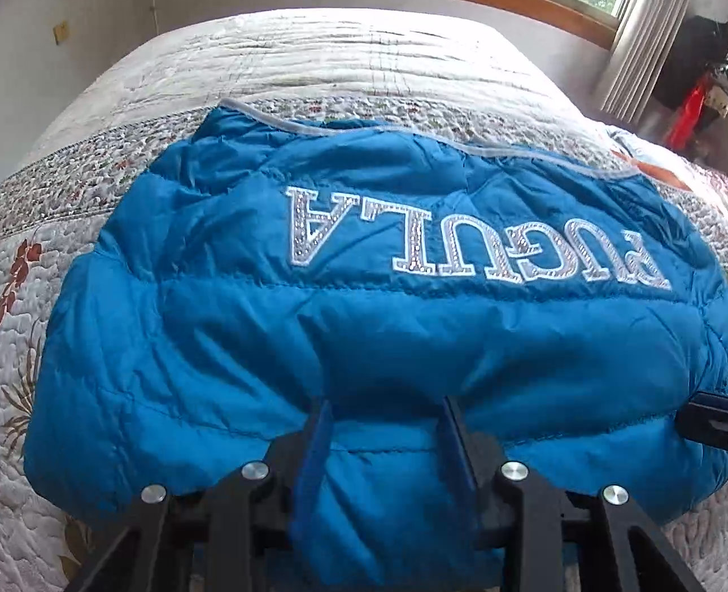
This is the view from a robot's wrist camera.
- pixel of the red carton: not in the image
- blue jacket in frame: Y
